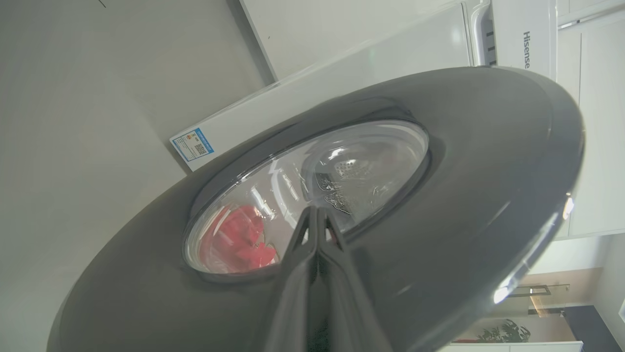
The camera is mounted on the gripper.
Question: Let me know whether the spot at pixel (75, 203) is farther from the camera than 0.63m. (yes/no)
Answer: no

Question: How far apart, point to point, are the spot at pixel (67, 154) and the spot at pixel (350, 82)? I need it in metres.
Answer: The 3D distance between the spot at pixel (67, 154) and the spot at pixel (350, 82) comes to 0.535m.

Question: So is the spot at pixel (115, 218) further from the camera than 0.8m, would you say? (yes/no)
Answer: no

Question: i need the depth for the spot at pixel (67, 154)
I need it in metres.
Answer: From the viewpoint of this photo, the spot at pixel (67, 154) is 0.418m away.

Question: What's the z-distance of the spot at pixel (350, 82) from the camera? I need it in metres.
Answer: The distance from the camera to the spot at pixel (350, 82) is 0.407m.

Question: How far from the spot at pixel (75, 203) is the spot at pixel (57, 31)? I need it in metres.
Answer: From the spot at pixel (57, 31) to the spot at pixel (75, 203) it is 0.347m.

